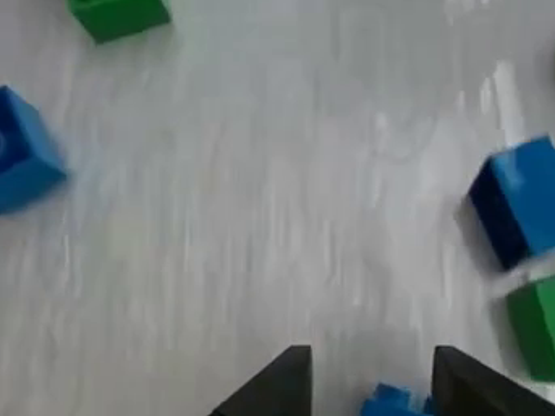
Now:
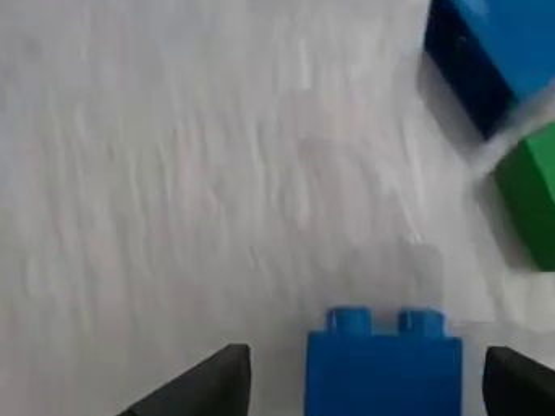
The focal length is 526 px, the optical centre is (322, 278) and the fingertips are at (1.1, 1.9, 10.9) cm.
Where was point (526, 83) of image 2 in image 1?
[538, 242]
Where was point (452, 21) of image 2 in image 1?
[491, 185]
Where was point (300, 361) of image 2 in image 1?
out of view
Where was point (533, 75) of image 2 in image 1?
[544, 238]
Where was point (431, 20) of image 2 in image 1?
[477, 179]
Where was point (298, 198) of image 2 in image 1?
[354, 290]
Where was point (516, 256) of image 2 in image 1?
[518, 365]
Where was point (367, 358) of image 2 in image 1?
out of view
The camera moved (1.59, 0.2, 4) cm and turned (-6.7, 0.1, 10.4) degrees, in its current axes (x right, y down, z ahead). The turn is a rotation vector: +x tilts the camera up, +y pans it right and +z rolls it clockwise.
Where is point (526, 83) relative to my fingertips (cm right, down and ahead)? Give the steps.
Same point in image 1: (538, 242)
Lens distortion: small
With the camera's turn undone = (538, 242) rotated by (6.7, -0.1, -10.4) degrees = (525, 140)
Parallax in y = 140 - 83 = 57 px
Pixels from centre = 140 - 278 = -138 px
Depth = (focal length · move down - pixels from centre · move ahead) / parallax = (526 · 0.2 - (-138) · 4) / 57 = (105.2 - (-552)) / 57 = 657.2 / 57 = 11.5 cm
Right of the camera = (x - centre x) · depth / focal length = (526 - 322) · 11.5 / 526 = 4.5 cm
Down from the camera = (y - centre y) · depth / focal length = (83 - 278) · 11.5 / 526 = -4.3 cm
Offset = (right, down, depth) - fingertips = (4.5, -4.3, 11.5) - (1.1, 1.9, 10.9) = (3.4, -6.2, 0.6) cm
Is that point where the fingertips would close? no
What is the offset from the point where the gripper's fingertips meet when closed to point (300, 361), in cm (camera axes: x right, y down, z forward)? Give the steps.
Same point in image 1: out of view, so can't triangulate
Depth ≈ 14.1 cm
Right of the camera = (x - centre x) · depth / focal length = (300 - 322) · 14.1 / 526 = -0.6 cm
Down from the camera = (y - centre y) · depth / focal length = (361 - 278) · 14.1 / 526 = 2.2 cm
Offset = (right, down, depth) - fingertips = (-0.6, 2.2, 14.1) - (1.1, 1.9, 10.9) = (-1.7, 0.3, 3.2) cm
Is that point where the fingertips would close? no
